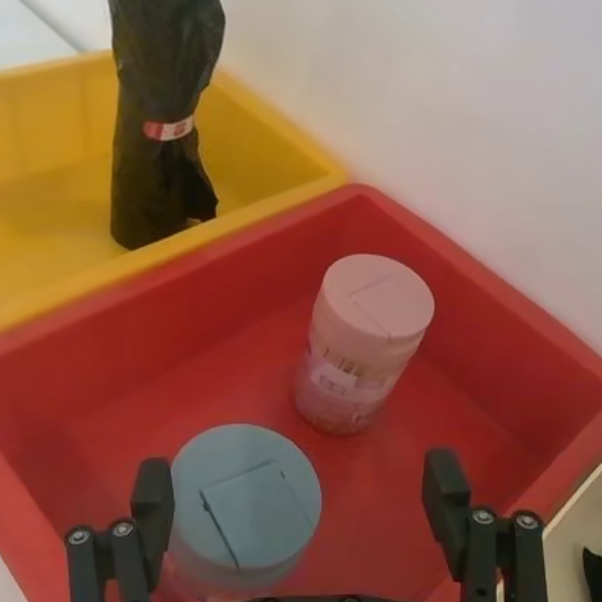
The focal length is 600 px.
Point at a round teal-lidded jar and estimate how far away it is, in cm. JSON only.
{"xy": [241, 514], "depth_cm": 18.0}
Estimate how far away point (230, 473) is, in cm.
18.7
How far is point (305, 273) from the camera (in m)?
0.334
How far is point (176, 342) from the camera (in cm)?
29.2
